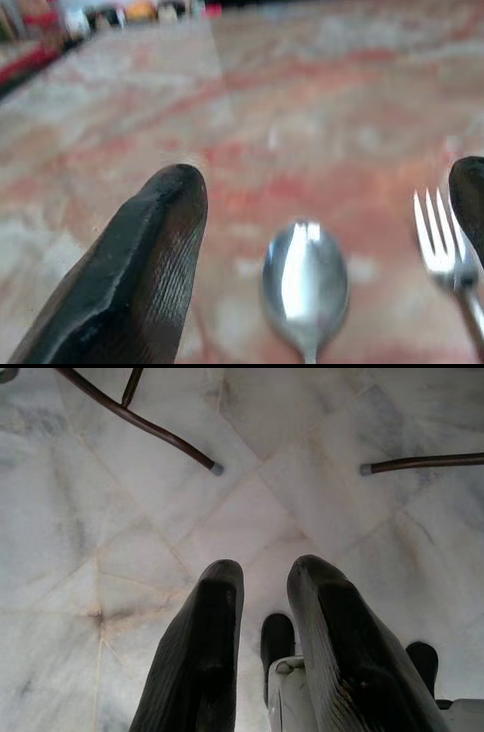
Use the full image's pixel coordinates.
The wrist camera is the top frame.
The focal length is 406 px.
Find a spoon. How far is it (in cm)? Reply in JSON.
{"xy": [305, 284], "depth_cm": 18.0}
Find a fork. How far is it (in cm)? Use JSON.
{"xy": [446, 243], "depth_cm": 20.7}
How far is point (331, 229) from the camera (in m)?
0.230
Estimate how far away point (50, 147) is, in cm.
37.2
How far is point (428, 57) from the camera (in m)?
0.451
